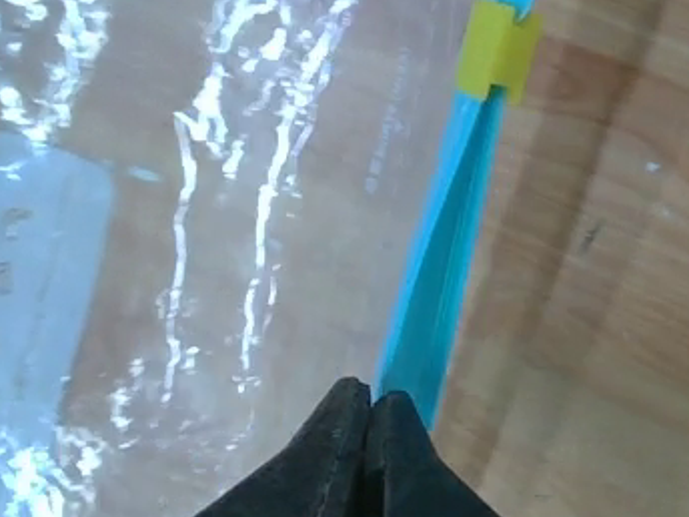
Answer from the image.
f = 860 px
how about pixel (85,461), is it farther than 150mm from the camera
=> yes
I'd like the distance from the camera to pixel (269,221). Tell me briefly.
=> 194mm from the camera.
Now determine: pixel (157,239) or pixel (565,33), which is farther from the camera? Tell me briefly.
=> Pixel (157,239) is further.
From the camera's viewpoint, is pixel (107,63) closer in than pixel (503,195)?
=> no
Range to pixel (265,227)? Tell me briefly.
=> Looks like 194mm.
